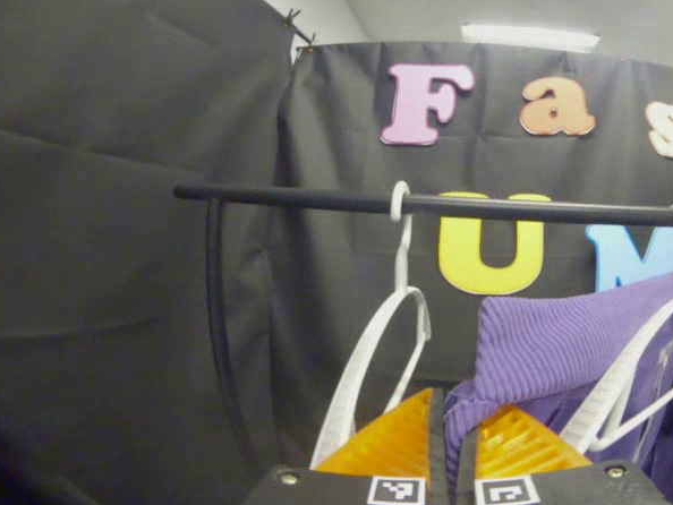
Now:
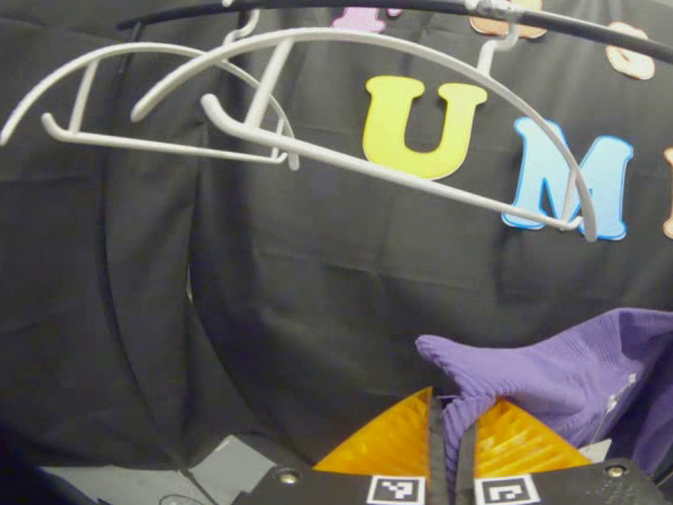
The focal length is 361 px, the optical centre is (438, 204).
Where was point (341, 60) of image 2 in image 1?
[399, 172]
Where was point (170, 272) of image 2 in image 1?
[268, 383]
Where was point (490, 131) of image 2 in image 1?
[561, 238]
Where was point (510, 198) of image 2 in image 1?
[582, 285]
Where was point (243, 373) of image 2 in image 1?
hidden
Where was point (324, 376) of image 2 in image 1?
hidden
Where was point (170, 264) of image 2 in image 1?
[267, 376]
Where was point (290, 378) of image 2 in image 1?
hidden
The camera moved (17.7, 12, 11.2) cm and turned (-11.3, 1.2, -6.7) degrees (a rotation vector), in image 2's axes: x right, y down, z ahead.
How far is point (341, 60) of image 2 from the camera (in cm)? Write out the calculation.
Same point in image 1: (399, 172)
Lens distortion: too large to triangulate
Depth by eye: about 85.2 cm
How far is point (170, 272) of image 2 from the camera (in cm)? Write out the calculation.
Same point in image 1: (268, 383)
Lens distortion: too large to triangulate
Depth by eye: about 73.7 cm
